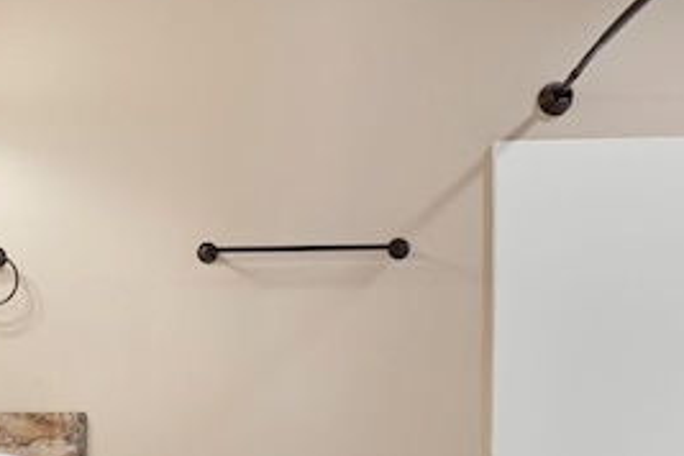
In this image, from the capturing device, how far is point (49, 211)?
2017 mm

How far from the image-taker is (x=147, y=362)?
1992 mm

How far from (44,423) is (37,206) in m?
0.70

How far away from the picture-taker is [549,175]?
2.23 m

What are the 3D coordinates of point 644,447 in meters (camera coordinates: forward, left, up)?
(2.13, -0.90, -0.69)

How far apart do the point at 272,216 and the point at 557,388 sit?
1028 mm

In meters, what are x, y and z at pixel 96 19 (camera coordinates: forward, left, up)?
(2.15, 0.81, 0.66)

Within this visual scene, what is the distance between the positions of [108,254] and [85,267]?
86mm

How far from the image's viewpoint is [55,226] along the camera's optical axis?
79.2 inches

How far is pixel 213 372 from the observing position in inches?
79.6

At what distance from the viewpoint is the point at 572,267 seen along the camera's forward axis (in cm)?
220

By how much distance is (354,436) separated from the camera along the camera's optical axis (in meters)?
2.07

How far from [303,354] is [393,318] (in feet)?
1.01

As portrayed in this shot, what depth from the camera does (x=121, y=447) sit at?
1926 millimetres

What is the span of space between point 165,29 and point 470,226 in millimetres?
1160

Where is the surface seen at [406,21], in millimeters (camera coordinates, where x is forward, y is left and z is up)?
(2311, -168, 628)

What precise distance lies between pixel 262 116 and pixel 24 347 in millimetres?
1068

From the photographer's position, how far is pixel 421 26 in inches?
91.1
